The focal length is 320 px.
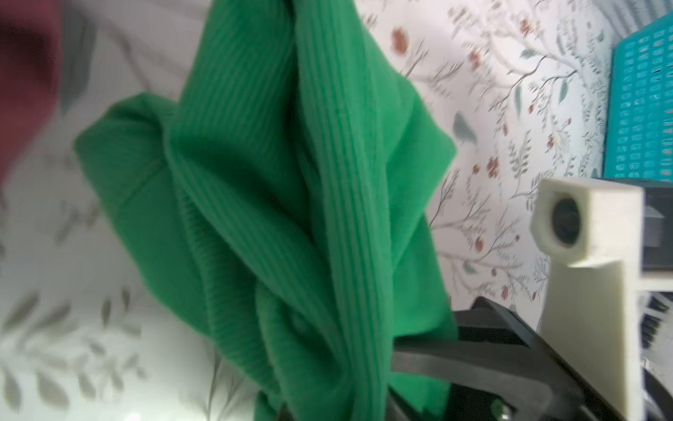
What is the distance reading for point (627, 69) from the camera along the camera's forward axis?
0.360 metres

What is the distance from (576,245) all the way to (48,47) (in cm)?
19.6

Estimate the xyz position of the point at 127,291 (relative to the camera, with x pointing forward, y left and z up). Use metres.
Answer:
(0.121, 0.078, -0.028)

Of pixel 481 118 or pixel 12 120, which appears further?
pixel 481 118

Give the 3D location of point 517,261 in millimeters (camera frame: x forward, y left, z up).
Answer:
(267, -153, -39)

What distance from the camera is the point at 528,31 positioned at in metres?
0.270

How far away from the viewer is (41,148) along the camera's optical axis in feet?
0.349

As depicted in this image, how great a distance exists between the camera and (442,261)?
0.216m

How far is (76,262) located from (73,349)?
0.092 feet

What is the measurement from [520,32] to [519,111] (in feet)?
0.210

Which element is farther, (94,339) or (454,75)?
(454,75)

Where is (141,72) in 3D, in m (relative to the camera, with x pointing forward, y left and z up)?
(0.120, 0.074, 0.049)

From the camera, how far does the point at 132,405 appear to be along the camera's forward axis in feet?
0.408

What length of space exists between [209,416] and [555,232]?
16.1cm

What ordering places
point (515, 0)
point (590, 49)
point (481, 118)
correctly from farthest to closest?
point (590, 49) → point (515, 0) → point (481, 118)

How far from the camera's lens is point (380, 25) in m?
0.180

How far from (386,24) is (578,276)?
155 mm

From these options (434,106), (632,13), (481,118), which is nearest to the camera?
(434,106)

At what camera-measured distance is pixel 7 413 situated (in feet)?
0.348

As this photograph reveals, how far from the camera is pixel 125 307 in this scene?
121 mm

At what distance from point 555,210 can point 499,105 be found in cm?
14.7

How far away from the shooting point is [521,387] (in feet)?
0.396
